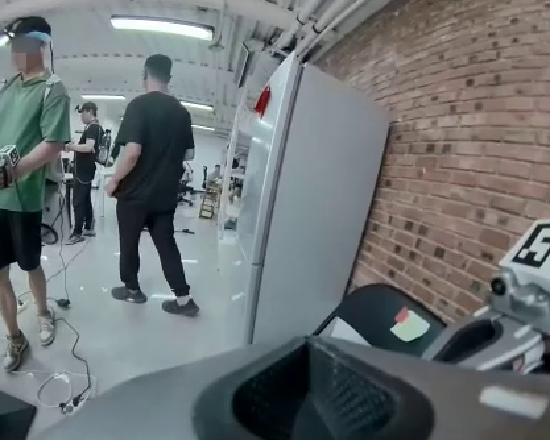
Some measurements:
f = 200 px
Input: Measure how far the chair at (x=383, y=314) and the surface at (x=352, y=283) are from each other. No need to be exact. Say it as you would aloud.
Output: fifty-eight centimetres
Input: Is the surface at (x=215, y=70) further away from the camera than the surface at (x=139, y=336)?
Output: yes
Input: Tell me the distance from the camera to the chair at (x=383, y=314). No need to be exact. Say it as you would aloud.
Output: forty-eight centimetres
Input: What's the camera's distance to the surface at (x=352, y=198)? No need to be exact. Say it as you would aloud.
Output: eighty-seven centimetres
